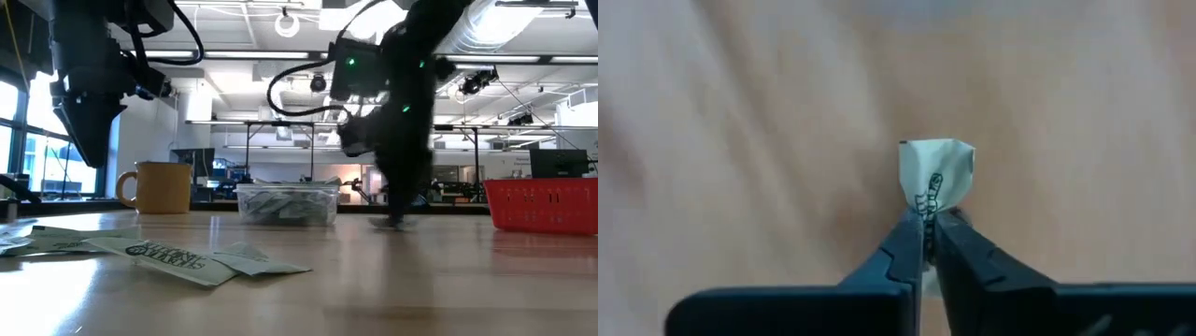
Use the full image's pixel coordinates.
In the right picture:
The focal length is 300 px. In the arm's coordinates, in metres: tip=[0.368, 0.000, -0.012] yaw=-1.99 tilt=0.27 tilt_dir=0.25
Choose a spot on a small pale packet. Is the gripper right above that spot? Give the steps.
Small pale packet: pixel (936, 177)
Where the gripper would land: (928, 220)
Error right in the image ≈ 0.003 m
Error up in the image ≈ 0.018 m
Image right, in the arm's axes = (cos(yaw), sin(yaw)) = (cos(-1.99), sin(-1.99)) = (-0.407, -0.913)
Image up, in the arm's axes = (-sin(yaw), cos(yaw)) = (0.913, -0.407)
Move = error right × image right + error up × image up = 0.003 × (-0.407, -0.913) + 0.018 × (0.913, -0.407) = (0.015, -0.010) m
Target = tip + move = (0.368, 0.000) + (0.015, -0.010) = (0.383, -0.010) m
Distance to move = √(0.015² + (-0.010)²) = 0.018 m
Lined up (within 0.02 m)? 0.018 < 0.02, so yes
